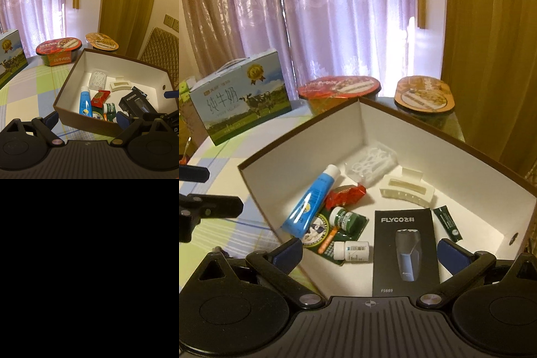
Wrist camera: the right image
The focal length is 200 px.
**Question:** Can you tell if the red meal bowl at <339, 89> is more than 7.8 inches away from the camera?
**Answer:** yes

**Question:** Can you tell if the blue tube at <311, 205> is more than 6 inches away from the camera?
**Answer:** yes

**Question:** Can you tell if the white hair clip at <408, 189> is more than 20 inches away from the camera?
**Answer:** no

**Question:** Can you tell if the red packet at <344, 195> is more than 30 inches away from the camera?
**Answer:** no

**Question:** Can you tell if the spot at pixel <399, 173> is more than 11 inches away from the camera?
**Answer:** yes

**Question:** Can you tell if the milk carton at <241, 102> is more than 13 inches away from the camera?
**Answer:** yes

